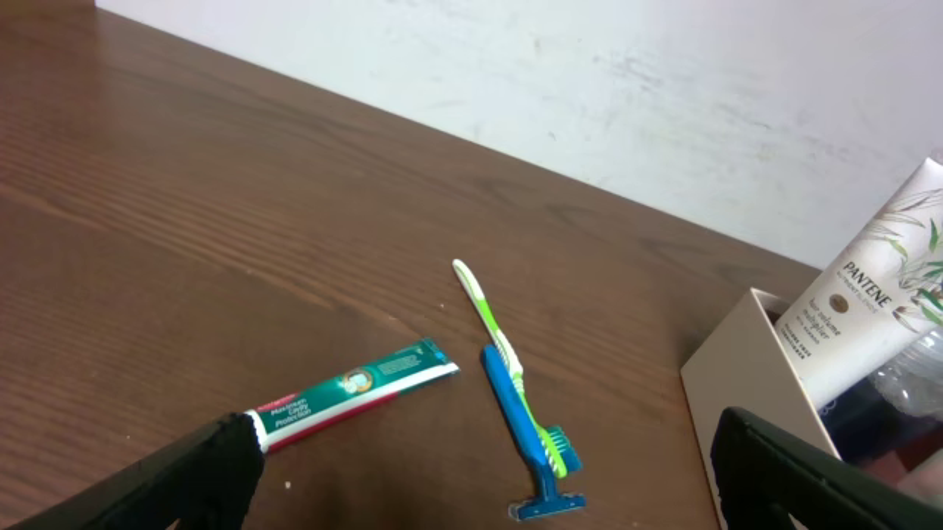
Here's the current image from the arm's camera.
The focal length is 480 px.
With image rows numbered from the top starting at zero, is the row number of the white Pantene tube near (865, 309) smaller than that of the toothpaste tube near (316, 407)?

yes

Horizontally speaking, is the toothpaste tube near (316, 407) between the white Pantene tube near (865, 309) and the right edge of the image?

no

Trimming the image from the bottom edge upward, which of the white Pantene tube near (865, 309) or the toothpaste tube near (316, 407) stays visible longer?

the white Pantene tube

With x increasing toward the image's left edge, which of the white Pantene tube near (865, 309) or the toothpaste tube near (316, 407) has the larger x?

the toothpaste tube

